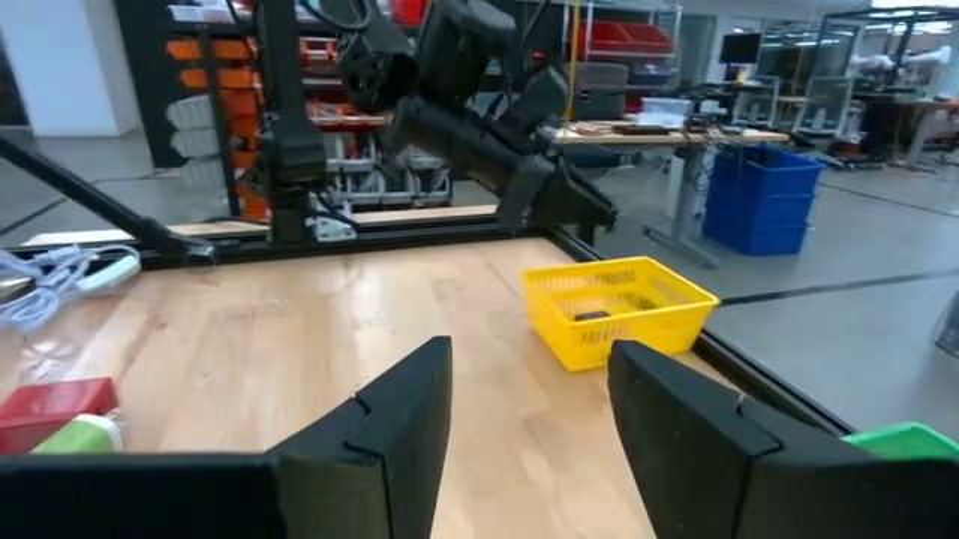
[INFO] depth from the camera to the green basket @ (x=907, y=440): 272 mm
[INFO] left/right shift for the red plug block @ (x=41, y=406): left: 310 mm
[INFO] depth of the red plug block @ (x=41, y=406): 324 mm
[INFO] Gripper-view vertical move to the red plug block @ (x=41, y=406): down
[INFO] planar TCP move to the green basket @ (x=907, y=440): right: 231 mm and down: 130 mm
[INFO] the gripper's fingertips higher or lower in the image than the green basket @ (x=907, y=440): higher
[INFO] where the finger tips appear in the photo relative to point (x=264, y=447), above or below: above
